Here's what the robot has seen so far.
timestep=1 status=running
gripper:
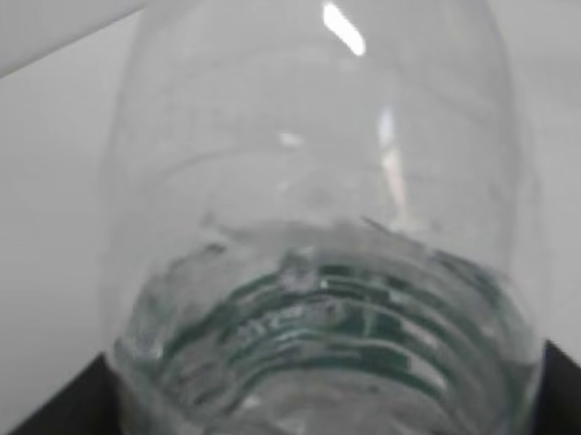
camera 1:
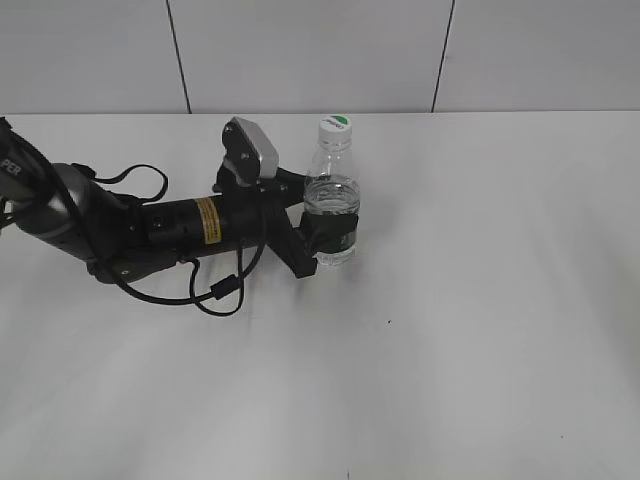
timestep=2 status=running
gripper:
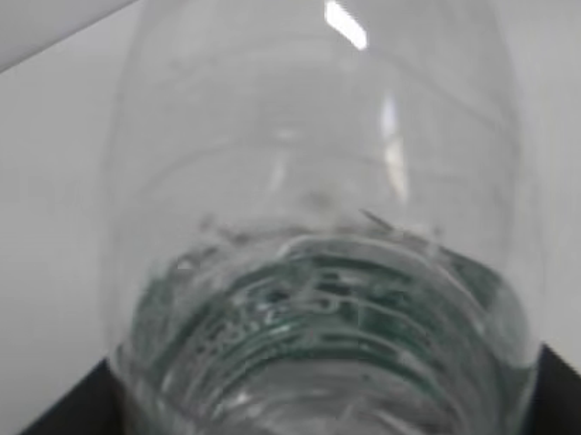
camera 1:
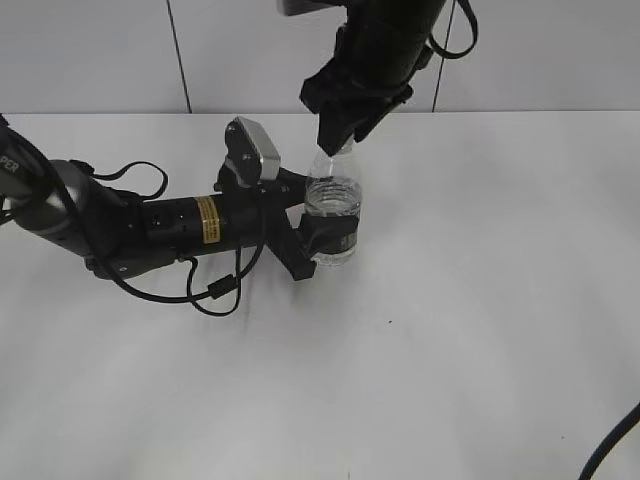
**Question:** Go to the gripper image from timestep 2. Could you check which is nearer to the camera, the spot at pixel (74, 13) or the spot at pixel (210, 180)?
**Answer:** the spot at pixel (210, 180)

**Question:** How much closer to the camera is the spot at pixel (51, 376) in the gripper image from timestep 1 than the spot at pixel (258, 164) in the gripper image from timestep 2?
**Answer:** 8.7 centimetres

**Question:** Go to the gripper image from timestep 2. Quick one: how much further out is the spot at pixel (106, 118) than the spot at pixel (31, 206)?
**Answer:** 6.1 centimetres

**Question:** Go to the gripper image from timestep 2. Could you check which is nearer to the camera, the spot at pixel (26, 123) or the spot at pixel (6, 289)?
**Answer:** the spot at pixel (6, 289)

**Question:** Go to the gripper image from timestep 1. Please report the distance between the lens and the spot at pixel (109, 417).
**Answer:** 9.6 centimetres

